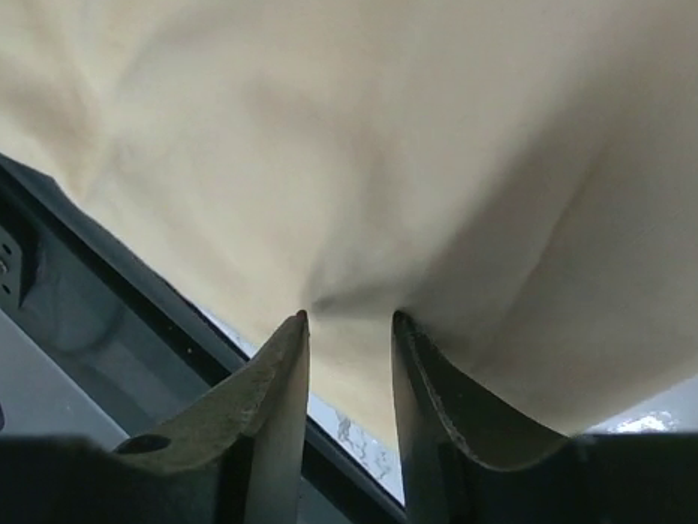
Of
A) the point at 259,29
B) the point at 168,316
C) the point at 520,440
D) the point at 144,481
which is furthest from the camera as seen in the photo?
the point at 168,316

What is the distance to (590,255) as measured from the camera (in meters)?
0.115

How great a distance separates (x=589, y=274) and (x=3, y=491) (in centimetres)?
10.8

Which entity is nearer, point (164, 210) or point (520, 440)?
point (520, 440)

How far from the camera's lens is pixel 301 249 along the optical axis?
0.505 feet

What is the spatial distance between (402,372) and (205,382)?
0.162 meters

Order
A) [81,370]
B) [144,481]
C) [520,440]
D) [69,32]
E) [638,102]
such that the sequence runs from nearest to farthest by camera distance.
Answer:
[144,481] < [520,440] < [638,102] < [69,32] < [81,370]

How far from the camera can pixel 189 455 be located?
6.9 cm

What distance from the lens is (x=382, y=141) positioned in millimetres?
126

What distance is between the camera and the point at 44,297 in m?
0.299

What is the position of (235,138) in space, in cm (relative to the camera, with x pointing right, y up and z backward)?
(-2.8, 3.1, -14.5)

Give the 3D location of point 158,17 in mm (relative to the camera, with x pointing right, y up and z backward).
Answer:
(-46, 59, -141)

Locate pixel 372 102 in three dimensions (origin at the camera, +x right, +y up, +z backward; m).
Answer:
(0.005, 0.034, -0.123)

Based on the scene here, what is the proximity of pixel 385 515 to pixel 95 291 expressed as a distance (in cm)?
16.3

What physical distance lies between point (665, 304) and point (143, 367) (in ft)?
0.780

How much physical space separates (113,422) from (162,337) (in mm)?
120

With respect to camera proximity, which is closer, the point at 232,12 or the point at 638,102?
the point at 638,102

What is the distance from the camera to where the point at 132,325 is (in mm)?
266

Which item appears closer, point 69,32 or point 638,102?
point 638,102

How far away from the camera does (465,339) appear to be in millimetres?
142

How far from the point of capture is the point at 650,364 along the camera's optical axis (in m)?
0.121

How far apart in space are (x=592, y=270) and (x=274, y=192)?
0.077 meters

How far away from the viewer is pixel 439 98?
0.374 ft
